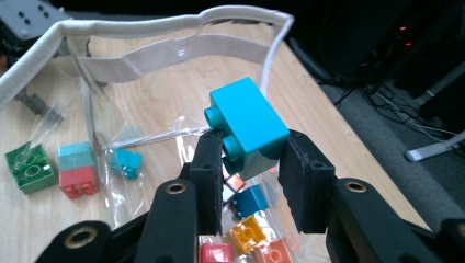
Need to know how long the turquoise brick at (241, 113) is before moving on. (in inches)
1.5 inches

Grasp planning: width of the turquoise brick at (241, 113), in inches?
0.9 inches

